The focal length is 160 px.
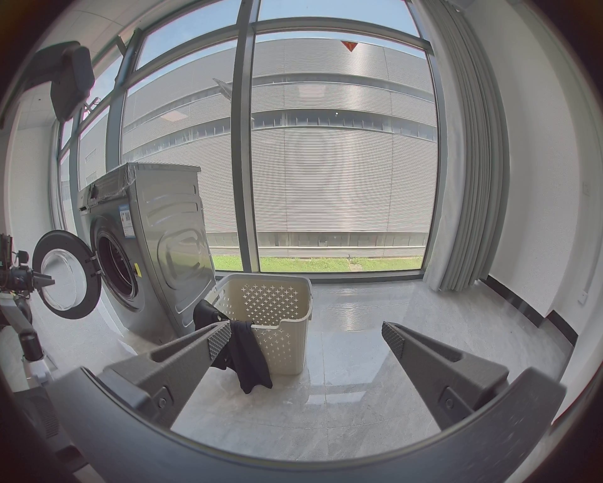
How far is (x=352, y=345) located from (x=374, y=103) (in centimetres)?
150.7

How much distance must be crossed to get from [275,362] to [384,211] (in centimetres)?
116.0

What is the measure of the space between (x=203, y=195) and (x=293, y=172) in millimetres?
689

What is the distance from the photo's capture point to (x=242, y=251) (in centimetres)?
107.2

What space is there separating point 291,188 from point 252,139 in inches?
17.51

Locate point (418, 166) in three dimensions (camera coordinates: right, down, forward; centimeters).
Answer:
(88.1, -56.3, 100.7)

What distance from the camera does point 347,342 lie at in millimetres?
712

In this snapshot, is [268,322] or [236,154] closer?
[268,322]

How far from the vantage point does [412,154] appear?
0.980 meters

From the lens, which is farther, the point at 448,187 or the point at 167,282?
the point at 448,187

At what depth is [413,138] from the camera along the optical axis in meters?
0.939

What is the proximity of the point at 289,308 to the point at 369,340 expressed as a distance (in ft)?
1.447

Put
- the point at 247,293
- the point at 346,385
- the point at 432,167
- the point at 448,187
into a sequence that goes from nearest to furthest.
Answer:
the point at 346,385 → the point at 247,293 → the point at 448,187 → the point at 432,167

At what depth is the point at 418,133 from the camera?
3.017 ft

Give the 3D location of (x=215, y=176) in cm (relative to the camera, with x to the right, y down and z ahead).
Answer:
(-61.8, -46.2, 104.4)

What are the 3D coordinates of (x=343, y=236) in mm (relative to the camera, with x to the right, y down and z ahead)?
(316, -33, 1205)

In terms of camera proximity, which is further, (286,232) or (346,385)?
(286,232)

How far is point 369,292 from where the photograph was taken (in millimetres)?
1102

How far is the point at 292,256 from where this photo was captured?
1264mm

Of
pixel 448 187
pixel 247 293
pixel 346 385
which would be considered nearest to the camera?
pixel 346 385

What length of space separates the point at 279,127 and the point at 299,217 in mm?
643

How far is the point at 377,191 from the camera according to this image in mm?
1086

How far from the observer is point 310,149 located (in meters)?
1.010
